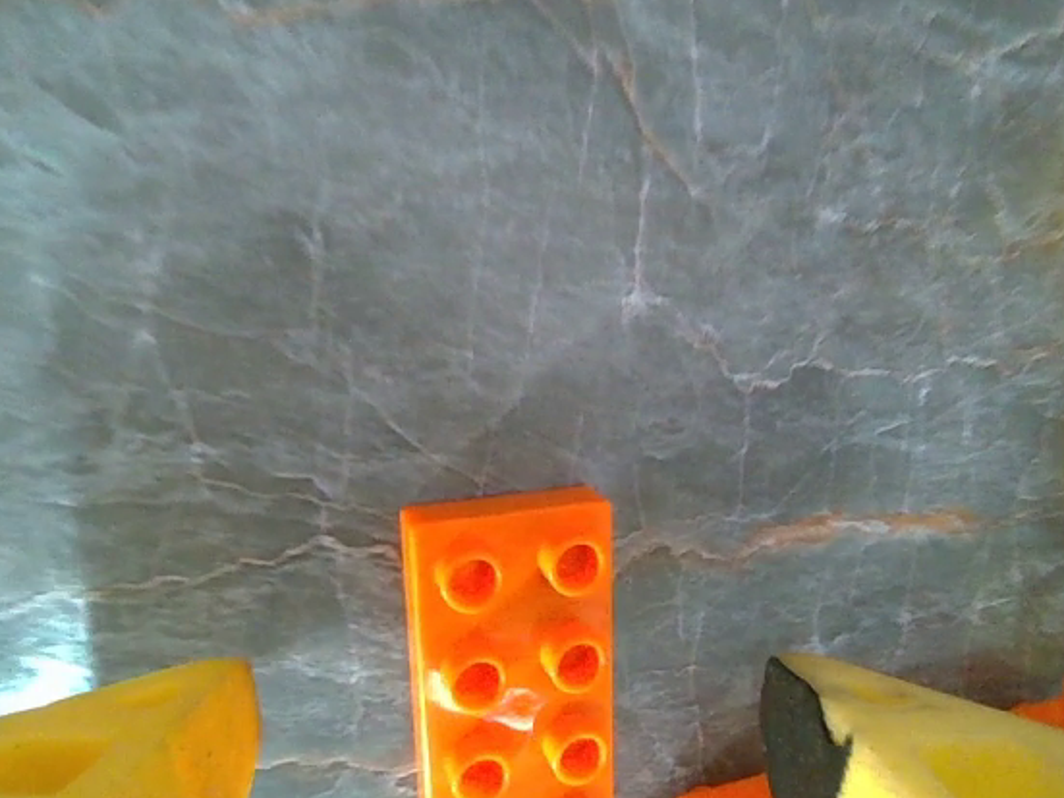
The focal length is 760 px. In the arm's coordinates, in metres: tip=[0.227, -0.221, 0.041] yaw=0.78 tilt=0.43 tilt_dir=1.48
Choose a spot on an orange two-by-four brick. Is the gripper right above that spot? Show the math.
Orange two-by-four brick: pixel (508, 675)
Spot straight below the gripper: (462, 634)
Gap right in the image ≈ 0.007 m
Gap up in the image ≈ -0.008 m
Image right, in the arm's axes = (cos(yaw), sin(yaw)) = (cos(0.78), sin(0.78)) = (0.711, 0.703)
Image up, in the arm's axes = (-sin(yaw), cos(yaw)) = (-0.703, 0.711)
Move = gap right × image right + gap up × image up = 0.007 × (0.711, 0.703) + (-0.008) × (-0.703, 0.711) = (0.011, -0.001) m
Target = tip + move = (0.227, -0.221) + (0.011, -0.001) = (0.238, -0.222) m
Length of the move = √(0.011² + (-0.001)²) = 0.011 m
Lined up (within 0.02 m)? 0.011 < 0.02, so yes
